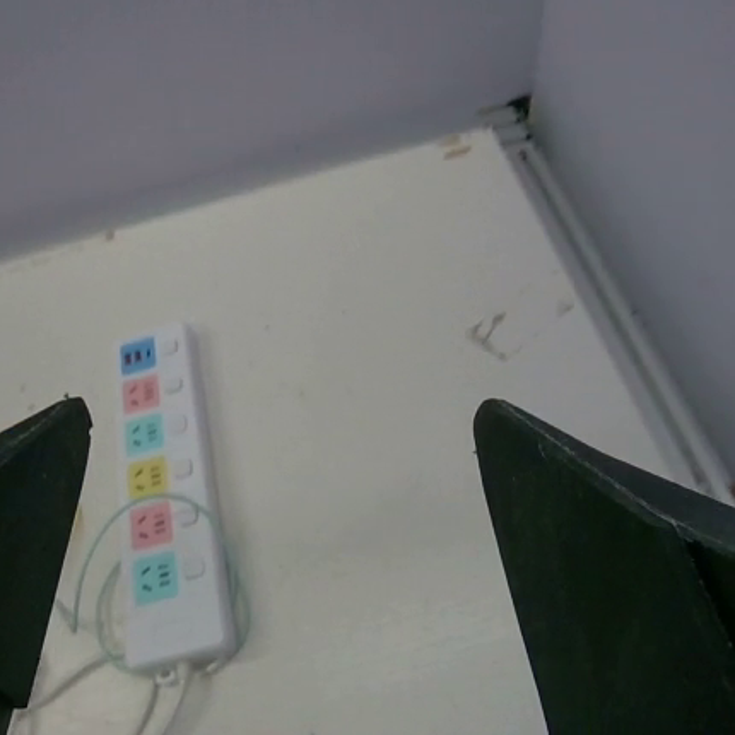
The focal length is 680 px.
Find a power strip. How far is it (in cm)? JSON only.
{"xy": [173, 556], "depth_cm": 52.0}
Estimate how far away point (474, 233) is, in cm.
66.6
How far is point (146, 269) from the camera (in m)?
0.73
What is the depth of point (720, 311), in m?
0.50
